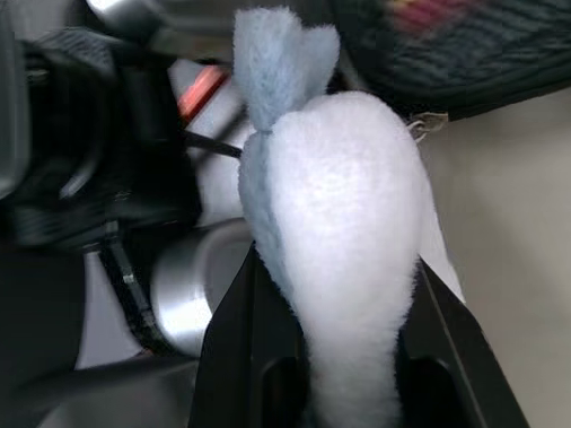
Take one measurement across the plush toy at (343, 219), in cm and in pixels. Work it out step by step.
True span ≈ 5.9 cm
Opposite edges: (272, 7), (395, 372)
Apparent span = √((395 − 272)² + (372 − 7)²) = 385 px
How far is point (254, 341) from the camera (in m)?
0.062
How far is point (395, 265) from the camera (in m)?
0.065
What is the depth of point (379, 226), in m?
0.063
